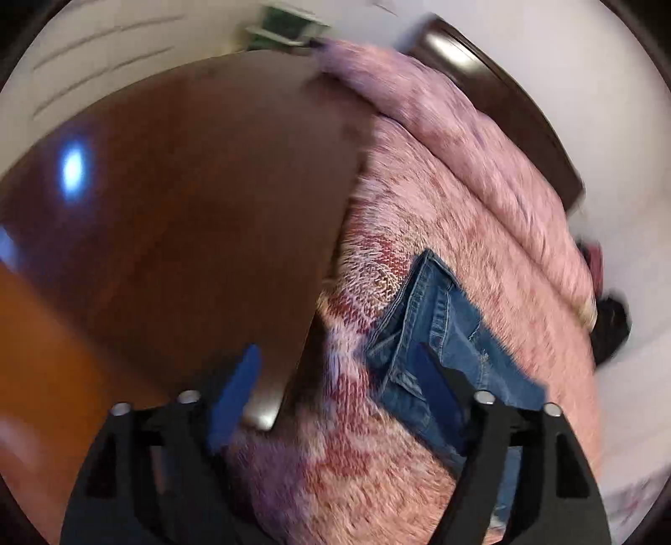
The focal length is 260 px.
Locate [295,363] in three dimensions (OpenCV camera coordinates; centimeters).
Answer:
(-2.3, 4.7, 14.3)

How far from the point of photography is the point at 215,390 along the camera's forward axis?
0.073 metres

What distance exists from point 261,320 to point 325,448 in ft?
0.280

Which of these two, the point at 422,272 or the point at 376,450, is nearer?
the point at 376,450

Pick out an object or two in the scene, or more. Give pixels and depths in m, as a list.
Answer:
- bunched pink duvet (482, 167): 0.546 m
- pink patterned bedspread (419, 481): 0.138 m

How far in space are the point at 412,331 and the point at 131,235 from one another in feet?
0.694

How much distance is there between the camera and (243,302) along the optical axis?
144mm

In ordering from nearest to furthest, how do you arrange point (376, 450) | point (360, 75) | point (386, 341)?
1. point (376, 450)
2. point (386, 341)
3. point (360, 75)

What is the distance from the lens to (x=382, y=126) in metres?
0.455

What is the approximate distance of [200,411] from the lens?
6.3 cm

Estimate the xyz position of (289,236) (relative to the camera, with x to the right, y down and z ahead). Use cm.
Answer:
(-3.3, -3.3, 18.5)

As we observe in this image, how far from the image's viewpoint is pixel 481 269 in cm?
35.5

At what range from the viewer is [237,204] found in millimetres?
174

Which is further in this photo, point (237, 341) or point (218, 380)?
point (237, 341)

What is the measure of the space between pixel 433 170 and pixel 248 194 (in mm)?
402

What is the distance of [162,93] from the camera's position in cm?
18.6

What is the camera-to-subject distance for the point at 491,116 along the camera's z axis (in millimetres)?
1157

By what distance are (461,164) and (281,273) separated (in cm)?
60.2
